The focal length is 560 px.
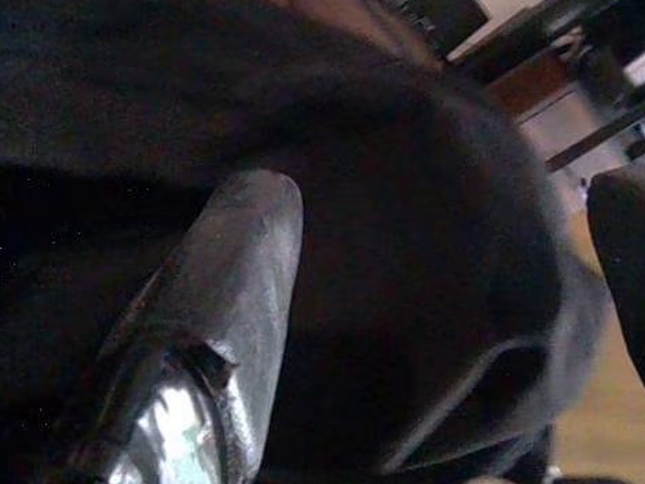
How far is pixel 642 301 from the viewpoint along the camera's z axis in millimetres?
82

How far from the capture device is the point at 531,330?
0.099m

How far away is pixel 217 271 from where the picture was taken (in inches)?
2.52

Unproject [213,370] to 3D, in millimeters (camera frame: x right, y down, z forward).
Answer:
(-12, 14, 63)

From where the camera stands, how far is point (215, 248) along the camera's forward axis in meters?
0.066

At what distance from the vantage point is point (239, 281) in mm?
65

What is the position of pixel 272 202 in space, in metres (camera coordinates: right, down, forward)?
(-0.006, -0.005, 0.072)

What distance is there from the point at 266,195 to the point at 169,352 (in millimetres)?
24

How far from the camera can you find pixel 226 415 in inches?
2.65

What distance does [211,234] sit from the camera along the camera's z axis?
67 mm

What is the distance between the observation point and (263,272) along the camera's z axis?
0.225ft

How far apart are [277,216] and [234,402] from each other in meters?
0.023

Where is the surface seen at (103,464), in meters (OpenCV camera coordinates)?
(-0.021, 0.022, 0.057)

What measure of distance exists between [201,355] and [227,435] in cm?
1.3

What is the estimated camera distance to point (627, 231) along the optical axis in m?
0.085
